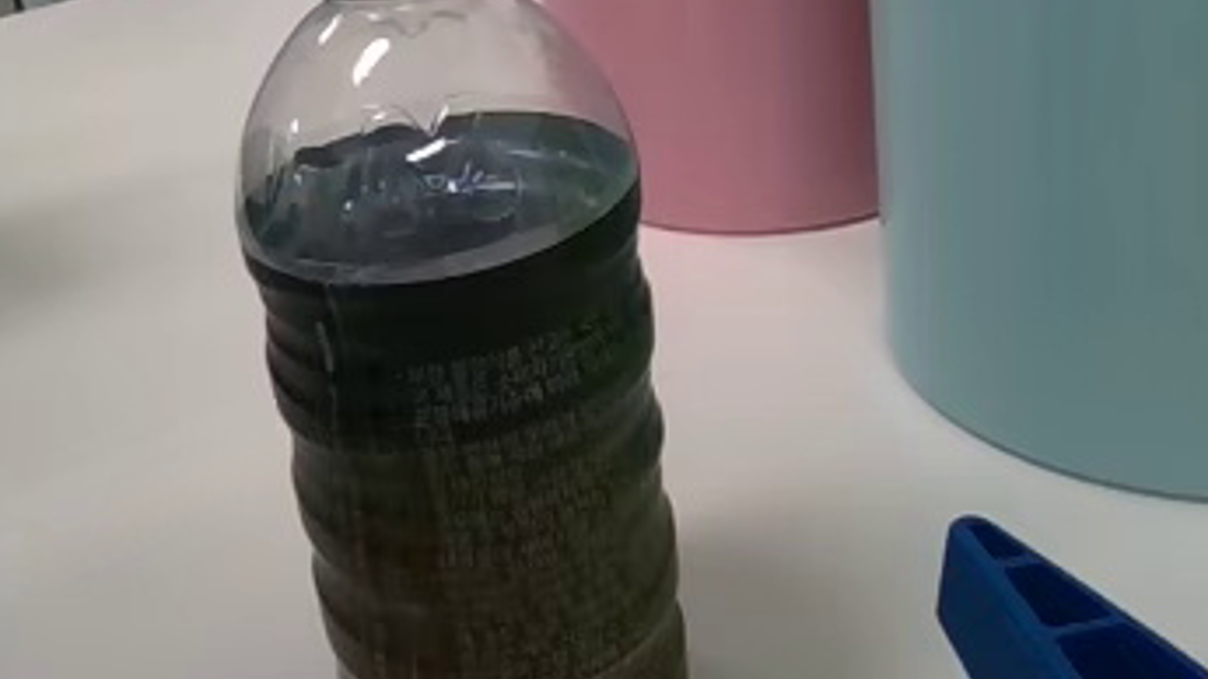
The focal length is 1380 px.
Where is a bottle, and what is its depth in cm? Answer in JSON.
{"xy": [456, 348], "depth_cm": 21.1}
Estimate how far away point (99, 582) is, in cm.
34.2
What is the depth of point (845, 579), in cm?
30.5
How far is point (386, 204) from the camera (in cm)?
20.9
